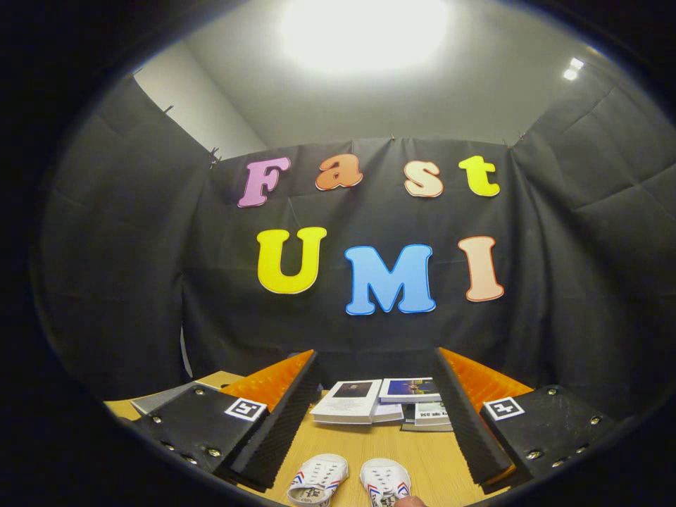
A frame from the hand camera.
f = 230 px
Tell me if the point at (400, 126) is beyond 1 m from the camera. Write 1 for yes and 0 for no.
1

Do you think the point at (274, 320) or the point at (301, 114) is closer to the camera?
point at (274, 320)

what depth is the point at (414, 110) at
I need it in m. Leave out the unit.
1.89

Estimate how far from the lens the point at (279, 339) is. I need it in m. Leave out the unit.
0.90

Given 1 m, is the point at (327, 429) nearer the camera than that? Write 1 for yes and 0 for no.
1

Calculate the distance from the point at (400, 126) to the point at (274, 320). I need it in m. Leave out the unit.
2.48

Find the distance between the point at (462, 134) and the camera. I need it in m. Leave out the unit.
2.00

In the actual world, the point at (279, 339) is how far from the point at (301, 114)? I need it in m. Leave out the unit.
2.61

